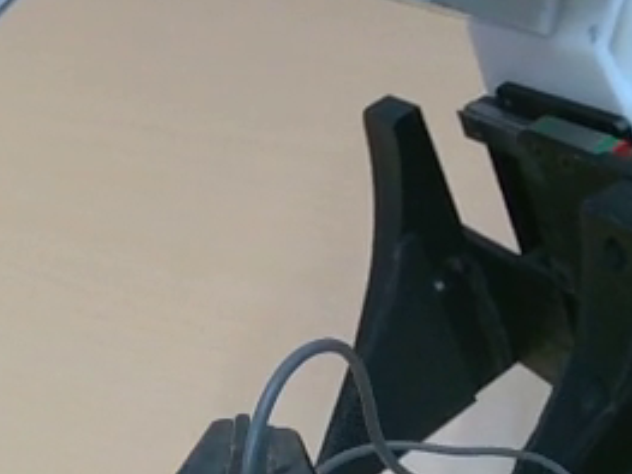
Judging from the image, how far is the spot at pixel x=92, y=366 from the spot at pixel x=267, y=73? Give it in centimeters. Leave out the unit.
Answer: 25.3
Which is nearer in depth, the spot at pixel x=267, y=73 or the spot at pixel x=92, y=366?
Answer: spot at pixel x=92, y=366
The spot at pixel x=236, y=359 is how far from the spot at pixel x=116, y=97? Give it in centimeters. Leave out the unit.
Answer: 24.9
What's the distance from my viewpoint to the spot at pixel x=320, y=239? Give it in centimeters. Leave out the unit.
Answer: 53.7
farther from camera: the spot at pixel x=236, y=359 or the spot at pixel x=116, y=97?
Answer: spot at pixel x=116, y=97
